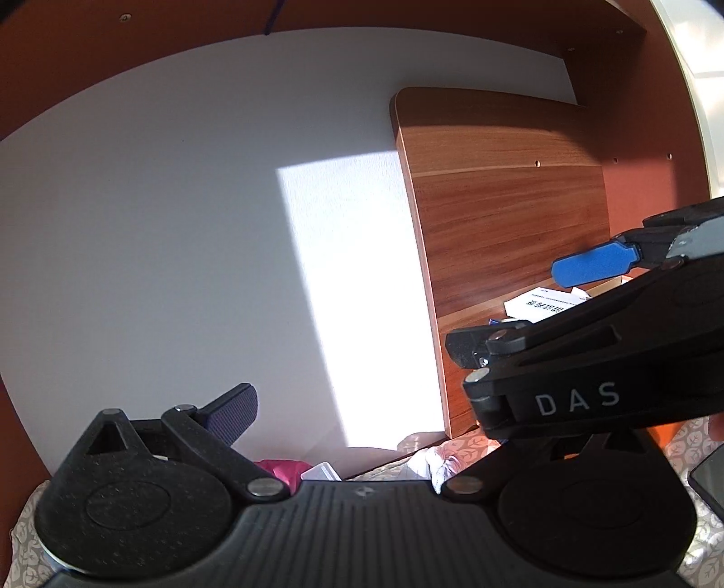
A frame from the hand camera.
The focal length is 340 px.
(1) Any idea how far the white wall at (x=181, y=226) is from pixel (x=435, y=340)?
Solution: approximately 10.3 inches
(2) What's the distance between pixel (x=165, y=540) and pixel (x=359, y=375)?
Solution: approximately 11.2 inches
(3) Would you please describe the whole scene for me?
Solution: The view looks past black gripper parts toward a pale wall framed by reddish-brown panels, with a wood-grain panel standing on the right. Several items, including some that look like cloth, lie on a patterned surface below. Another black device with a blue tip reaches in from the right.
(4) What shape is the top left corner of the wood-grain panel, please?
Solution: Rounded.
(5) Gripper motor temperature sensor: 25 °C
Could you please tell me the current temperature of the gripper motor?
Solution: The gripper motor temperature is 25 °C.
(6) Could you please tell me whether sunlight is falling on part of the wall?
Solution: Yes, it is.
(7) What depth does the camera see pixel (x=483, y=310) at?
Solution: approximately 13.3 inches
(8) How much further from the lens than the white wall at (x=181, y=226) is pixel (x=435, y=340)?
Solution: approximately 3.1 inches
